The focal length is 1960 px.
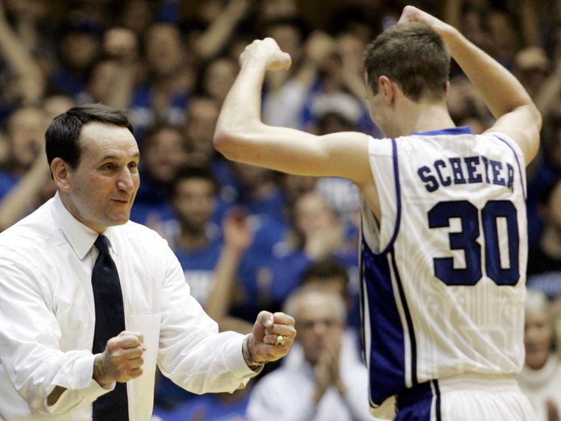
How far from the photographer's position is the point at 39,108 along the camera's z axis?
16.0 m

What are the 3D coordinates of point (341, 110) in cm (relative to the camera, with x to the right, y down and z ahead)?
(56, -91, 1789)

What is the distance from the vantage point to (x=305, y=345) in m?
13.5

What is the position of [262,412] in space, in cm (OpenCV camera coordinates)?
(-13, 138, 1340)

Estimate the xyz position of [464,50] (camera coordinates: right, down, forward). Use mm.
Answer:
(788, -685, 8404)

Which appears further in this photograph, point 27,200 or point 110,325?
point 27,200

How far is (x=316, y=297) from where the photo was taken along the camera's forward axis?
13369 millimetres

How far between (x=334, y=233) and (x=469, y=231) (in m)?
8.66

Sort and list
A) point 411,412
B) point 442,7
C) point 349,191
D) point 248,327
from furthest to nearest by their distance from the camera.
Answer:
point 442,7, point 349,191, point 248,327, point 411,412

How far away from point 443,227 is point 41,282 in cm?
151

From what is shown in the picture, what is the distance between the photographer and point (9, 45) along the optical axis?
17719mm

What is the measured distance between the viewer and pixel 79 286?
7581 millimetres

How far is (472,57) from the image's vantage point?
8.40m

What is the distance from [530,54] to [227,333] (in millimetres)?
11075

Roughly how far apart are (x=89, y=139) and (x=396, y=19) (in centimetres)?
1326

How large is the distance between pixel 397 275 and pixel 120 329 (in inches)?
45.9

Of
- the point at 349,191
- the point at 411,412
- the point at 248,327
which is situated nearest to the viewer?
the point at 411,412

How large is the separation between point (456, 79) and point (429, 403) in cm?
1213

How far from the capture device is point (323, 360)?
43.8 ft

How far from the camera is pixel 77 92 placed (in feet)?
60.5

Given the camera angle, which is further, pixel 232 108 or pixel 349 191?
pixel 349 191

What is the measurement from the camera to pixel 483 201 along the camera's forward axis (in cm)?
728

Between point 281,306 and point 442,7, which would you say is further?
point 442,7
